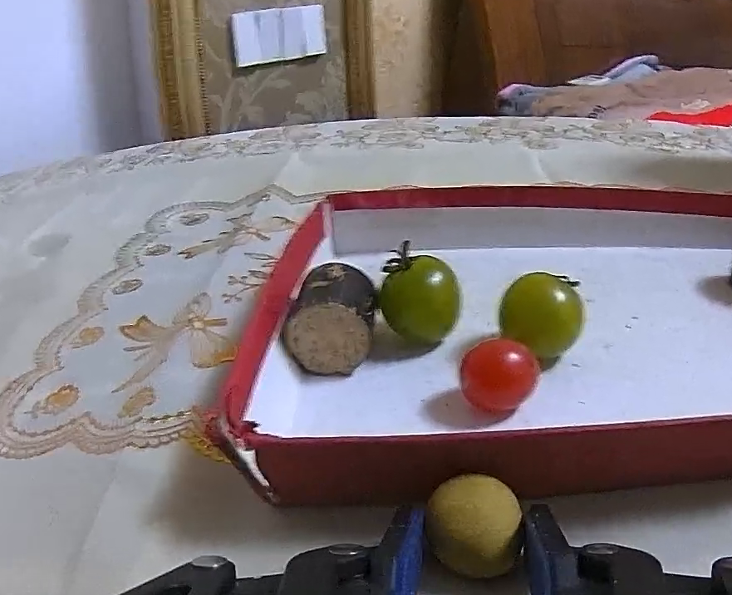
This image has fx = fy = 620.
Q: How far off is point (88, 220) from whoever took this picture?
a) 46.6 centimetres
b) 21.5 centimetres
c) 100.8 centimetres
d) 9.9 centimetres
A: a) 46.6 centimetres
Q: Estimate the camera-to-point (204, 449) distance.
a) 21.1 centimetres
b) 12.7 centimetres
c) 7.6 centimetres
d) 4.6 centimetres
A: a) 21.1 centimetres
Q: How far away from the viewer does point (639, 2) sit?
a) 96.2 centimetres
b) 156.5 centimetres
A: b) 156.5 centimetres
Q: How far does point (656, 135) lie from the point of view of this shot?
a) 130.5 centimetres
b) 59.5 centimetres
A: b) 59.5 centimetres
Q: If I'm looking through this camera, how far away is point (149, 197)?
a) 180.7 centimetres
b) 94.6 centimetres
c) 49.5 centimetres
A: c) 49.5 centimetres
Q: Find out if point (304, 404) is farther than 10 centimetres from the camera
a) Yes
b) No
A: a) Yes
